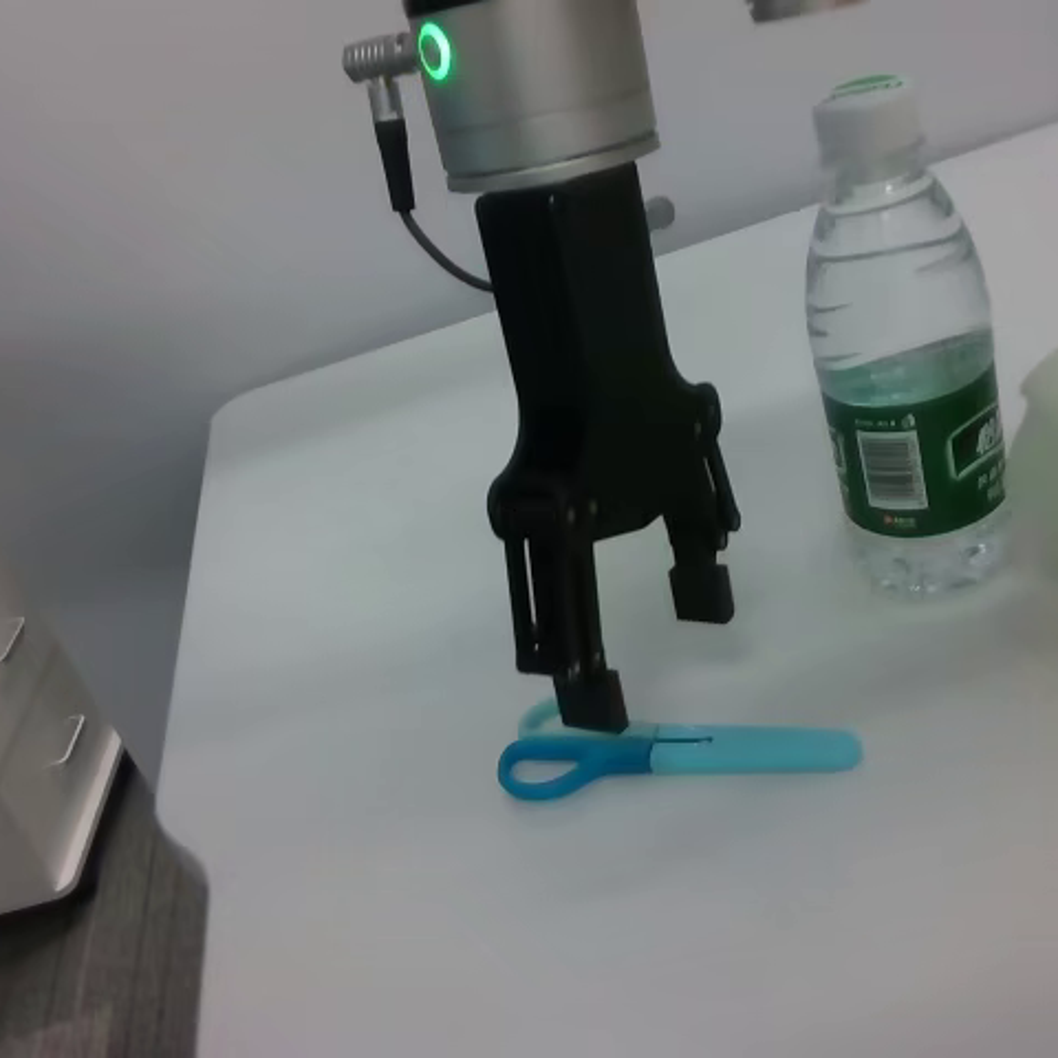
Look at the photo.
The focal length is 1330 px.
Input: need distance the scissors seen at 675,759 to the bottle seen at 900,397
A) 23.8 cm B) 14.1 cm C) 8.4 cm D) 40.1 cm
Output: B
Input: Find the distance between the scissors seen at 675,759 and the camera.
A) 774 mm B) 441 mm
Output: B
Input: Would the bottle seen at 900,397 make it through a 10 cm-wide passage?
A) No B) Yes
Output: B
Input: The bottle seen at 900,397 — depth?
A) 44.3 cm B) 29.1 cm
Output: A
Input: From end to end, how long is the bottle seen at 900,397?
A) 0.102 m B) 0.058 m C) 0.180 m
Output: C
